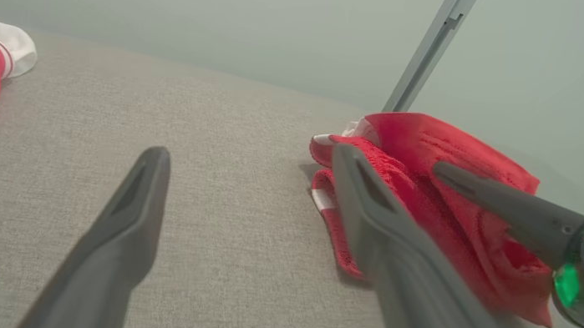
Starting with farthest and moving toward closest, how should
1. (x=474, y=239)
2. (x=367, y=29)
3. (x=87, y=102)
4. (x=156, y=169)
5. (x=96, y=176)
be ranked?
(x=367, y=29) → (x=87, y=102) → (x=474, y=239) → (x=96, y=176) → (x=156, y=169)

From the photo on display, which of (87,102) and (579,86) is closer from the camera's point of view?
(87,102)

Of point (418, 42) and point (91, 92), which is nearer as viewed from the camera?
point (91, 92)

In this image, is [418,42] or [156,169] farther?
[418,42]

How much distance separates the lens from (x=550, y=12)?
86.7 cm

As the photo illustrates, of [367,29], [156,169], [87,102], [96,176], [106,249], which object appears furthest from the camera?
[367,29]

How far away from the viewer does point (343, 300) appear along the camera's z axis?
258 mm

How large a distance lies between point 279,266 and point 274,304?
2.6 centimetres

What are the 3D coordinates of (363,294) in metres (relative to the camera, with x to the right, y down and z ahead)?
(0.044, 0.081, 0.269)

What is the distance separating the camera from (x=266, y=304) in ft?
0.766

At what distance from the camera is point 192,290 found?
22.0 centimetres

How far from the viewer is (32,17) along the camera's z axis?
636mm

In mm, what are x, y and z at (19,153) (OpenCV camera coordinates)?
(-168, -6, 240)

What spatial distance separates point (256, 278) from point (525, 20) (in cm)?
88.4

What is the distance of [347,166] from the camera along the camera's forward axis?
0.317ft

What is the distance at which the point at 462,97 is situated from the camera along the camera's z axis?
3.143 feet

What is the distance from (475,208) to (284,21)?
58.0cm

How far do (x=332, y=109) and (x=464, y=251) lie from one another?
0.264m

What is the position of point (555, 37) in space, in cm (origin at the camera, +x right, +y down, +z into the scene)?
(56.9, -27.3, 90.4)

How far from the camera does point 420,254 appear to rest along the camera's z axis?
0.244 ft

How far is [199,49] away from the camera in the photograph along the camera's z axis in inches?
29.35

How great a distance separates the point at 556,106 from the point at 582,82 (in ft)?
0.249

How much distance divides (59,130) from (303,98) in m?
0.298
